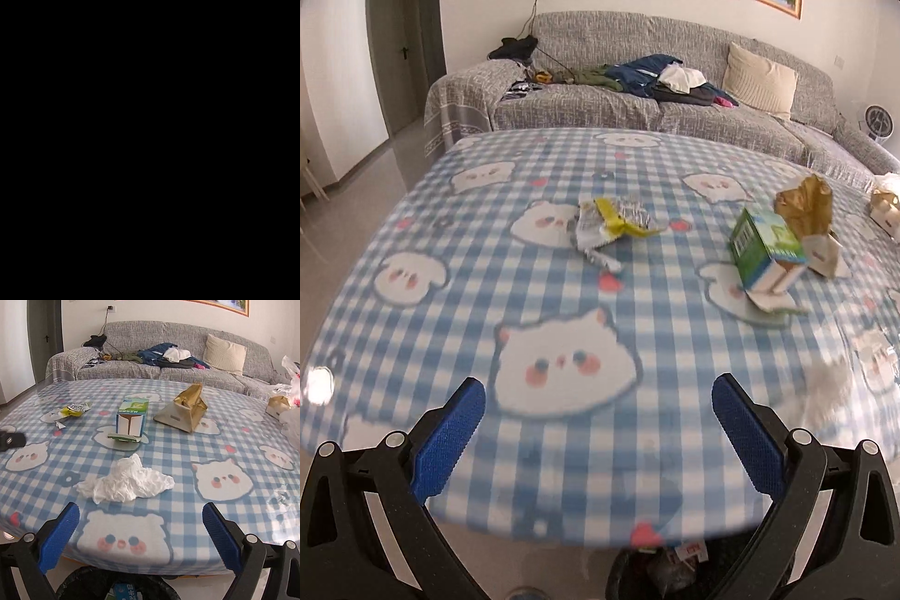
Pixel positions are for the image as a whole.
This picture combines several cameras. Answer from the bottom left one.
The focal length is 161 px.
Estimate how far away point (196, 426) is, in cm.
32.0
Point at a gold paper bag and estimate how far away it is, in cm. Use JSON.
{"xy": [187, 409], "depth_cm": 26.9}
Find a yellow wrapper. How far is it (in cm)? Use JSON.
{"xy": [75, 410], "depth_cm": 31.4}
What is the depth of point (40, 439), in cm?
28.6
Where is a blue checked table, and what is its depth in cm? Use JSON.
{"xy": [190, 453], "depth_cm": 25.9}
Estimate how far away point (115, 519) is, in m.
0.174
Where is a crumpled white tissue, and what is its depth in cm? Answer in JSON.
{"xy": [126, 481], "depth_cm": 17.9}
